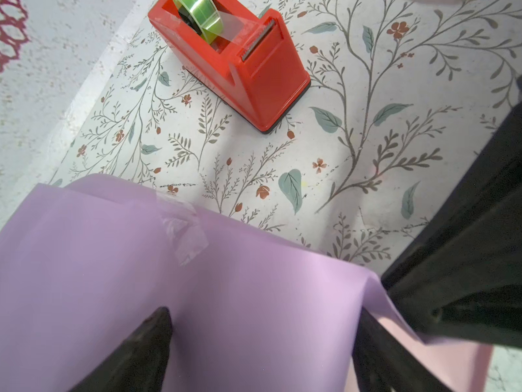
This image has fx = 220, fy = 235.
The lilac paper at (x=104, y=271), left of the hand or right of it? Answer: left
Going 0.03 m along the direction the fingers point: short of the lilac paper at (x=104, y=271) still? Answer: nope
